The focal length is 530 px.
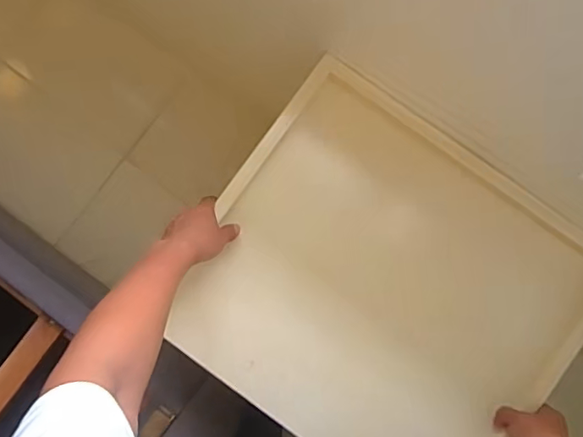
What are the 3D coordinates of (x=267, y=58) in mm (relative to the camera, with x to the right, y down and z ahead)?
(-70, -439, 1499)

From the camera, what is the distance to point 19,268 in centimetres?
90.8

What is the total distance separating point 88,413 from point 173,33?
4.197ft

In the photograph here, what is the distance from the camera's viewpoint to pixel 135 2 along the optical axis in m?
1.373

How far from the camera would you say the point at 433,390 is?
26.11 inches

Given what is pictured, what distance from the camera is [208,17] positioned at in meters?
1.440

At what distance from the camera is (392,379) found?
67.2 centimetres

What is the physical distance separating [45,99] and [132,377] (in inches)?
46.82

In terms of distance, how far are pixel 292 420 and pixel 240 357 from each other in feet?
0.338

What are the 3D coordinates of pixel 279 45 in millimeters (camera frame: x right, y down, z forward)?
(-37, -472, 1492)

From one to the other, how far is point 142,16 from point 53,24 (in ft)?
0.724

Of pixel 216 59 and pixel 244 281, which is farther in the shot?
pixel 216 59

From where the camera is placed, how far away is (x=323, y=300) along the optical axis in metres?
0.692

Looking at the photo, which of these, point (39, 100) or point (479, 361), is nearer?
point (479, 361)

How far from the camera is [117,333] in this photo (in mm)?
385

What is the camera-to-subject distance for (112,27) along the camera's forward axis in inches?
54.02

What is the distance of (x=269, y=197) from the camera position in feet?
2.246

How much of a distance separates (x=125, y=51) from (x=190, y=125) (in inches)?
9.78

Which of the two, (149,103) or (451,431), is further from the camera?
(149,103)

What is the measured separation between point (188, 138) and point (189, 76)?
0.537 feet

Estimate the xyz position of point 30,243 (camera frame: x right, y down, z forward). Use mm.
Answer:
(-548, 54, 1084)
